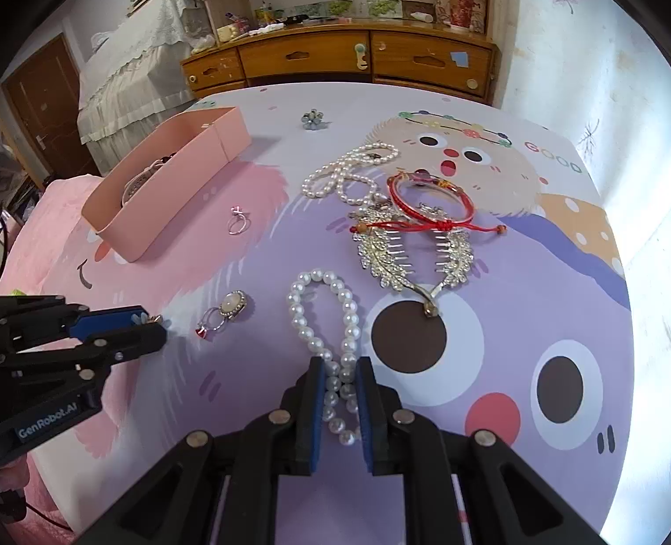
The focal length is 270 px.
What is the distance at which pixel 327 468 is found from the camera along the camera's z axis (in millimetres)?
102

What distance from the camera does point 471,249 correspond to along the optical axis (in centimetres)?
15.8

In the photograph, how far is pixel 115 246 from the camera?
0.17 m

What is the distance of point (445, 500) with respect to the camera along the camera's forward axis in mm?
38

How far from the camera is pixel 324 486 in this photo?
0.10m

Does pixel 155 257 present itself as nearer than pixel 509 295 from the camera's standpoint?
No

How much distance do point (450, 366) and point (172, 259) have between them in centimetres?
20.6

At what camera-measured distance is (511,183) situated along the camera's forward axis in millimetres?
191

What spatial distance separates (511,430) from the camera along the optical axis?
9.8 centimetres

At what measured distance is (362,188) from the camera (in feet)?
0.65

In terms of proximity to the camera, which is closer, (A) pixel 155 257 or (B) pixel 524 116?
(A) pixel 155 257

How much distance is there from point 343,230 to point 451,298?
8.1 centimetres

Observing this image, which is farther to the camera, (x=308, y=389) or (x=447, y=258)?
(x=447, y=258)

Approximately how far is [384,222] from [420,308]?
0.05 metres

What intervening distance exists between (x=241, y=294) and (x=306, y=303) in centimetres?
4.1

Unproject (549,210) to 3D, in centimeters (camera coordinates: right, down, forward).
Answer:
(18.1, -5.8, 17.2)

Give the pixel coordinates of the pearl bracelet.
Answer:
[325, 325]

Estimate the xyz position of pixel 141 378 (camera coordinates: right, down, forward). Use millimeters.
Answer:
(-131, 67, 134)
